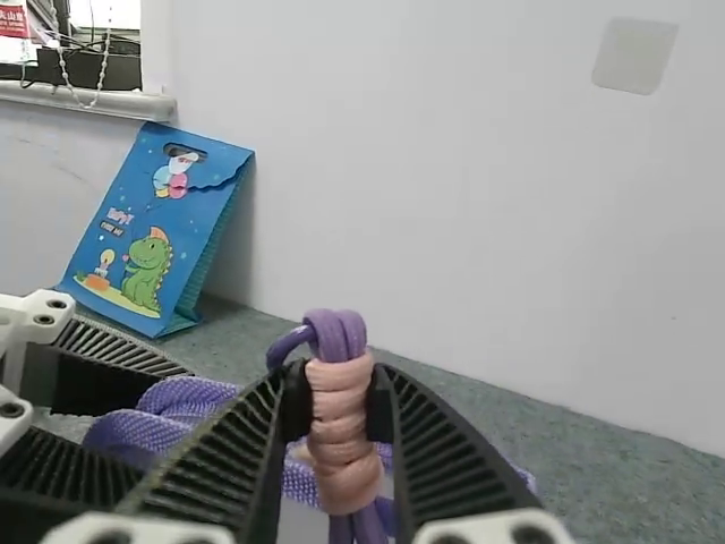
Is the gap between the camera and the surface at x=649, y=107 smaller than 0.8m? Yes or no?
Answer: yes
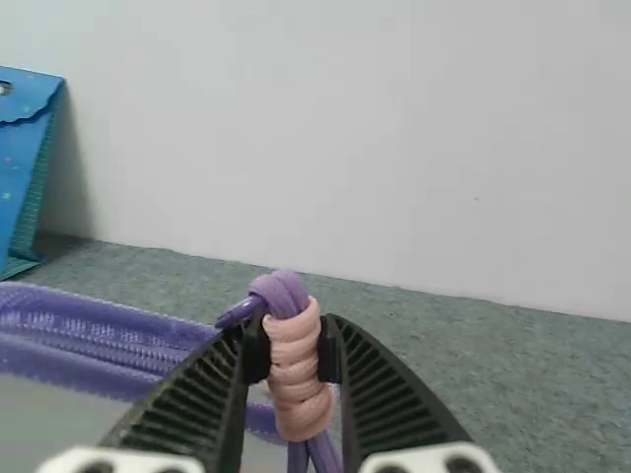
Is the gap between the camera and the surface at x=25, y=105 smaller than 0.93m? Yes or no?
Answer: yes
